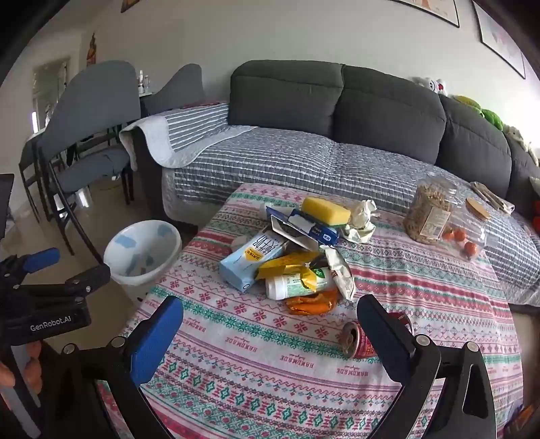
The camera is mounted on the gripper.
> Find the distance between the patterned-cloth table at pixel (236, 365) and the camera.
21.1 centimetres
> Could you tell me how far apart the patterned-cloth table at pixel (236, 365) and the crushed red drink can at pixel (358, 341) really are?
14.3 centimetres
> If I'm looking through this camera, how far away is the crushed red drink can at pixel (358, 341)?
19.8 centimetres
> Compute the norm of the vector from the surface at (291, 104) to the surface at (352, 355).
101.0 centimetres
